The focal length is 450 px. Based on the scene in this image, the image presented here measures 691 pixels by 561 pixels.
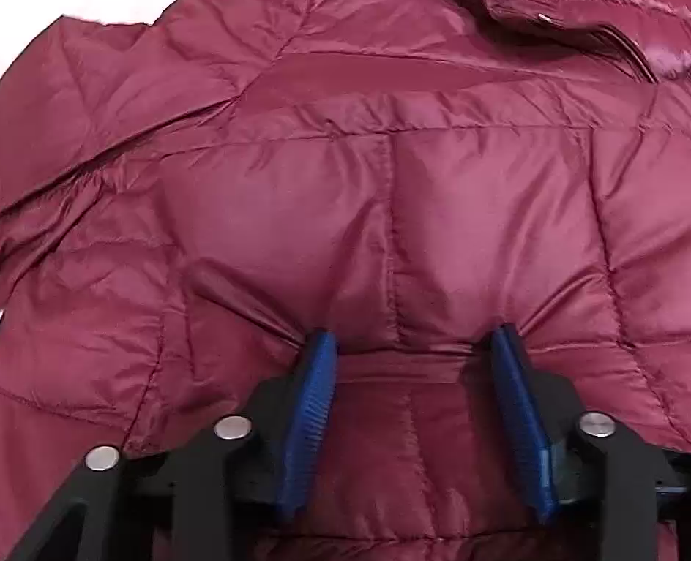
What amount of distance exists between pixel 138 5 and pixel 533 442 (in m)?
0.33

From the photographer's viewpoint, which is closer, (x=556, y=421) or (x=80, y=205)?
(x=556, y=421)

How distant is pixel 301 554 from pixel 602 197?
121mm

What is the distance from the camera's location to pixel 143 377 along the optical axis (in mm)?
123

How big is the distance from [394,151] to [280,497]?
0.10 metres

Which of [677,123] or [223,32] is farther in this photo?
[223,32]

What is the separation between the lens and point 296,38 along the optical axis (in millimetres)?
195

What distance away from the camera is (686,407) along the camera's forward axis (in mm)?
86

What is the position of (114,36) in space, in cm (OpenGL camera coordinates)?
(-13.6, 13.0, -20.3)

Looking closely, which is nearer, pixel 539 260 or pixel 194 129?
pixel 539 260

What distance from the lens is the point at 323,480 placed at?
3.88 inches

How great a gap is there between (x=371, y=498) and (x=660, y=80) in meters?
0.21

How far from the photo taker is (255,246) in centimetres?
13.0

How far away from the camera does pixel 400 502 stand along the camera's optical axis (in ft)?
0.30

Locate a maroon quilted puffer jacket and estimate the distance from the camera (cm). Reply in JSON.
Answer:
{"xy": [484, 192], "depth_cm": 11.6}

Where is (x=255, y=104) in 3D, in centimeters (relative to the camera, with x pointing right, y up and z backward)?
(-4.0, 7.2, -17.7)

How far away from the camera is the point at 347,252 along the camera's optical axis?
122 millimetres

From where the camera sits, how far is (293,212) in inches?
5.07
